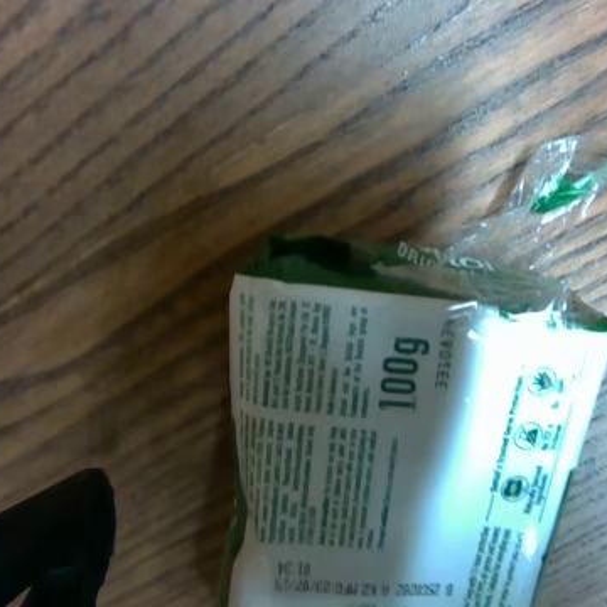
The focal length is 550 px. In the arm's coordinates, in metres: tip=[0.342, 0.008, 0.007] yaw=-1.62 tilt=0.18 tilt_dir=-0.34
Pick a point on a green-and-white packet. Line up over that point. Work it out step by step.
Green-and-white packet: pixel (415, 440)
Where the gripper would land: (378, 498)
Error right in the picture ≈ 0.004 m
Error up in the picture ≈ 0.018 m
Picture right, in the arm's axes = (cos(yaw), sin(yaw)) = (cos(-1.62), sin(-1.62)) = (-0.049, -0.999)
Picture up, in the arm's axes = (-sin(yaw), cos(yaw)) = (0.999, -0.049)
Move = error right × picture right + error up × picture up = 0.004 × (-0.049, -0.999) + 0.018 × (0.999, -0.049) = (0.018, -0.005) m
Target = tip + move = (0.342, 0.008) + (0.018, -0.005) = (0.360, 0.003) m
Distance to move = √(0.018² + (-0.005)²) = 0.019 m
Lined up before moving (within 0.02 m)? 0.019 < 0.02, so yes
